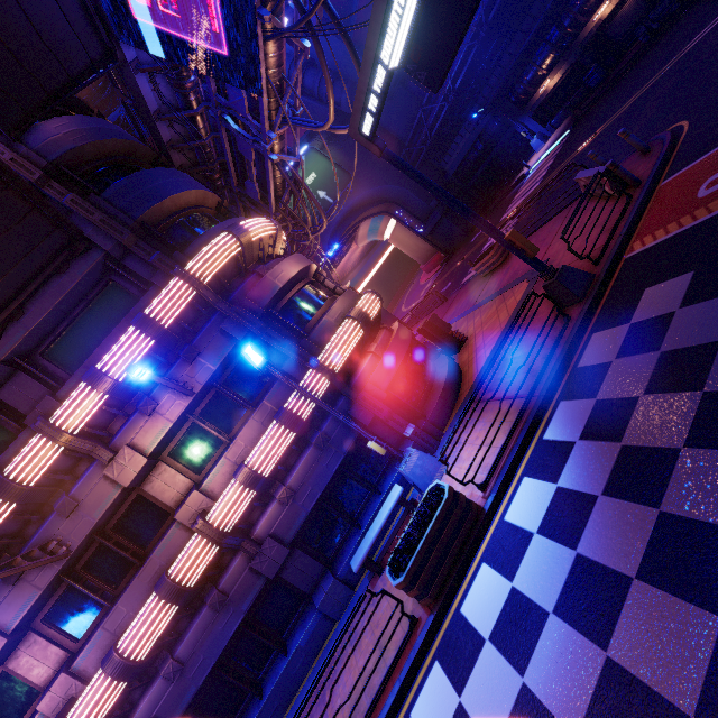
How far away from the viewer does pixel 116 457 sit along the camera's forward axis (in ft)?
32.1

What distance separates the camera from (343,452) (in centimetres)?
1106

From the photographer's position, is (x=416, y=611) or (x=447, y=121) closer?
(x=416, y=611)

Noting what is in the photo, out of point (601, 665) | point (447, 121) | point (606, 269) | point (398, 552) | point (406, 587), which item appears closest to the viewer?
point (601, 665)

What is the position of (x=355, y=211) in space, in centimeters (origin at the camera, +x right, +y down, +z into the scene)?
(-43, -1621, 3944)

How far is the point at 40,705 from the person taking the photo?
8625 millimetres

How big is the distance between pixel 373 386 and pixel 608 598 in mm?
7740

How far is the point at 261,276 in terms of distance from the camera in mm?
11898

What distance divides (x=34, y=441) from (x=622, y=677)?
12.1 metres

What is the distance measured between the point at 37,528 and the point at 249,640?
21.3 feet

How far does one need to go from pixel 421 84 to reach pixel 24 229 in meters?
10.2

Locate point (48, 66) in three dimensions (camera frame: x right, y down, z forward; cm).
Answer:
(-884, -833, 1023)

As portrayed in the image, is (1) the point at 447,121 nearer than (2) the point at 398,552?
No

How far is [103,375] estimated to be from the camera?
9352 mm

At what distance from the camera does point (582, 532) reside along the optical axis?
5340 millimetres

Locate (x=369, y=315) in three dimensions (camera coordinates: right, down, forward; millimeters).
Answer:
(350, -1420, 11805)

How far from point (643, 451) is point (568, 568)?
79.8 inches

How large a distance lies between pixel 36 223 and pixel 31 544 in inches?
326

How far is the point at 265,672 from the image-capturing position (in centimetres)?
1016

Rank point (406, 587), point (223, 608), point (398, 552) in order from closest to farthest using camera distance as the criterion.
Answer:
point (406, 587) < point (398, 552) < point (223, 608)

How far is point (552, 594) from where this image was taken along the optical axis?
517 centimetres

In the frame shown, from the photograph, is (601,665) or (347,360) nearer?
(601,665)

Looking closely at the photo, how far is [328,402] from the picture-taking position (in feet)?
37.4
